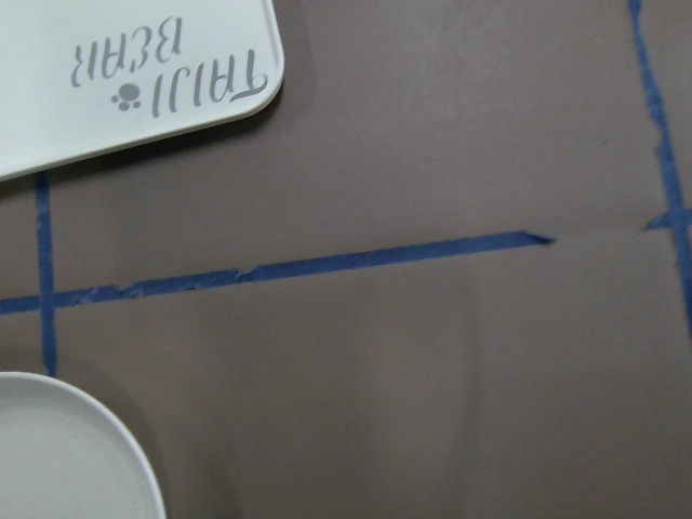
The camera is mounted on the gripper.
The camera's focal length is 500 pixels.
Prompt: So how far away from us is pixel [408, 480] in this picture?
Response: ~11.5 in

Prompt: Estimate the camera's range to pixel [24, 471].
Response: ~12.1 in

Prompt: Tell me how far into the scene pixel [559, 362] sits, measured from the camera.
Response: ~11.6 in

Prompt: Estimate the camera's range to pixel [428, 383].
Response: ~11.7 in

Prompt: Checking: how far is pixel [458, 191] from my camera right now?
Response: ~12.2 in

